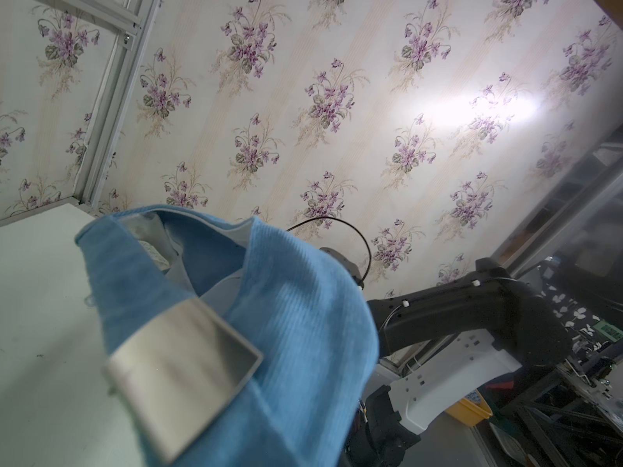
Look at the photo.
depth at the spot at pixel [427, 353]: 819mm.
farther item, the spot at pixel [326, 64] vs the spot at pixel [34, 425]: The spot at pixel [326, 64].
distance from the spot at pixel [491, 181] to the spot at pixel [535, 240]: 177mm.
estimated depth of the spot at pixel [535, 240]: 712mm.
the spot at pixel [448, 22] depth: 583mm.
the spot at pixel [178, 46] z distance from camera: 549mm.
